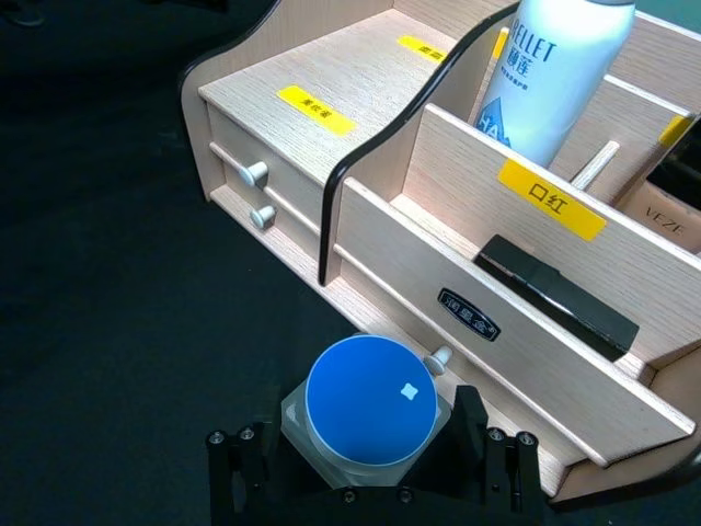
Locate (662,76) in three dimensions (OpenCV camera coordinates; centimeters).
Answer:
(16.9, -10.1, 23.0)

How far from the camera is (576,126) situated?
22.3 centimetres

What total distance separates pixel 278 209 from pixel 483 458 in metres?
0.181

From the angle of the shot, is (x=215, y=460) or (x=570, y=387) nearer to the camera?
(x=215, y=460)

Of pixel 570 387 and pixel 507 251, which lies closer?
pixel 570 387

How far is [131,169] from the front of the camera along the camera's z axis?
0.310m

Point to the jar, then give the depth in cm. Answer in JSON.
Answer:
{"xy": [366, 411], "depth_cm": 16.9}

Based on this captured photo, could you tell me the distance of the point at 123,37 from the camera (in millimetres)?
417

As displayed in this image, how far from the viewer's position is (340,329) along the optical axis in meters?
0.250

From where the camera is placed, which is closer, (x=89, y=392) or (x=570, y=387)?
(x=570, y=387)

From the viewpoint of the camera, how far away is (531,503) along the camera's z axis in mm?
114

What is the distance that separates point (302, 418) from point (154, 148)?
9.62 inches

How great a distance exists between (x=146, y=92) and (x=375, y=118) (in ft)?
0.783

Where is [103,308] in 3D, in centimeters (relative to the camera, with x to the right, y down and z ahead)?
(-13.9, 2.6, 24.4)

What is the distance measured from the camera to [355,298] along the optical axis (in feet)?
0.844

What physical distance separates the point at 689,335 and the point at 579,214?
0.223 feet

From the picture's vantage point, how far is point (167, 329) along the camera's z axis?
239 millimetres

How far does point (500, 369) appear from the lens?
19.2cm
